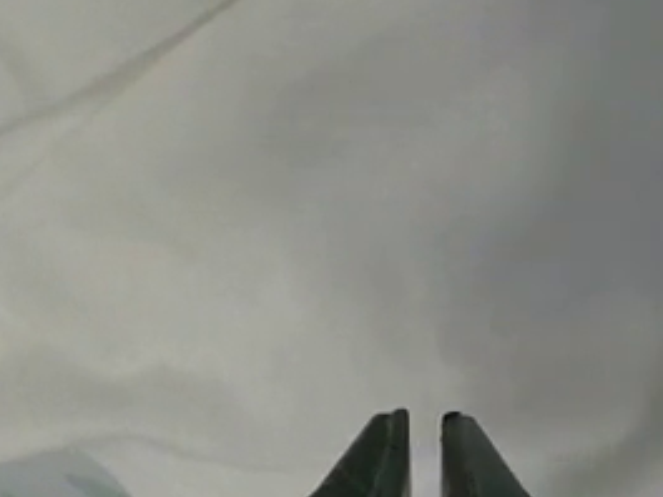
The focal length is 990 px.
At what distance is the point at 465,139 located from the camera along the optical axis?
145mm

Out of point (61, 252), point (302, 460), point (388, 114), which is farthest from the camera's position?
point (302, 460)

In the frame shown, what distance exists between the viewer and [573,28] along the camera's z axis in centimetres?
12.9

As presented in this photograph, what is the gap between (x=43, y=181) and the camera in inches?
7.12

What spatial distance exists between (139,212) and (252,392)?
0.154ft

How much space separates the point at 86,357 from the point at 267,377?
0.041m

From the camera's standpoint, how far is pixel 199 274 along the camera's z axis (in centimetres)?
18.4

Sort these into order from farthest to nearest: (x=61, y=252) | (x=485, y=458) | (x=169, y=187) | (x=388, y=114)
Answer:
(x=61, y=252) → (x=169, y=187) → (x=388, y=114) → (x=485, y=458)

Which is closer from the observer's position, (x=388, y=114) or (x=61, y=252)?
(x=388, y=114)

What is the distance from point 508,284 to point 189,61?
6.1 cm

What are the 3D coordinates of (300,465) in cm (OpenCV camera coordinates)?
(-0.7, 4.7, 21.4)

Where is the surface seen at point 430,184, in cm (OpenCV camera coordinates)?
(1.5, -1.0, 15.3)

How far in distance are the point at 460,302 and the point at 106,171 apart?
64 millimetres

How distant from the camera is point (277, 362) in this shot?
0.638 ft

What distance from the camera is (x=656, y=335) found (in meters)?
0.158

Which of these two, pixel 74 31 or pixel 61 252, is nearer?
pixel 74 31

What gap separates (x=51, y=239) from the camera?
7.54 inches

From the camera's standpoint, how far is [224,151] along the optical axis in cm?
16.2

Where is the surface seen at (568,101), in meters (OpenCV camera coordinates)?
(0.033, -0.020, 0.136)

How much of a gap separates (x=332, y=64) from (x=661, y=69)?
0.046 m

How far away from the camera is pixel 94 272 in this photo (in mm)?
194

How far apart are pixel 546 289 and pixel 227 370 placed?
7.2cm

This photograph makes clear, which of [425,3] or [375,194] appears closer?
[425,3]
